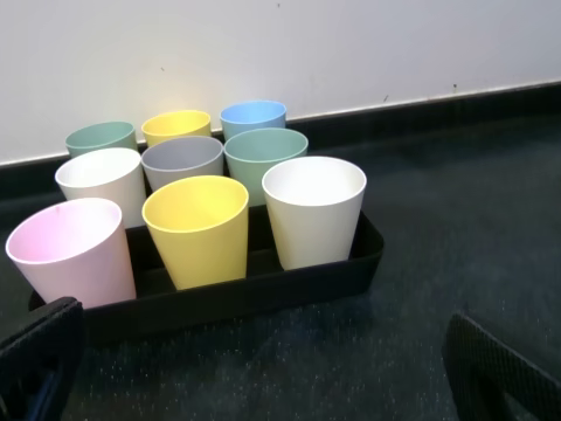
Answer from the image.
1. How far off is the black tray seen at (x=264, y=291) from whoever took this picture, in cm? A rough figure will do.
28 cm.
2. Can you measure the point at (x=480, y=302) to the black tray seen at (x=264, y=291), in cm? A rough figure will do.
17 cm.
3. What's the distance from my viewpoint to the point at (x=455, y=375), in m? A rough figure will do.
0.09 m.
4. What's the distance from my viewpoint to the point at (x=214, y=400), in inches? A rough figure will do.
9 in.
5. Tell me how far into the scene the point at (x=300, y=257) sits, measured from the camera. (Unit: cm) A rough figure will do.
30 cm.
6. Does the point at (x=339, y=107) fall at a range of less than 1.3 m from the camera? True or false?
True.
